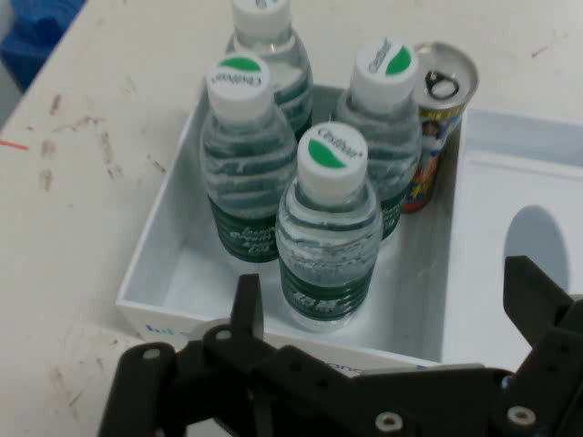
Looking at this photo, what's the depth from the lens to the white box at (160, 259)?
0.373 metres.
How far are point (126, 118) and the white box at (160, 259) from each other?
0.174 metres.
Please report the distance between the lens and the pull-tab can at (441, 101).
0.332 metres.
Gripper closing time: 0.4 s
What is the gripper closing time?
0.4 s
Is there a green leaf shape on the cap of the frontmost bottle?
Yes
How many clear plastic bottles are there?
Four
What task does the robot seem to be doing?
Picking or packing drinks in a box
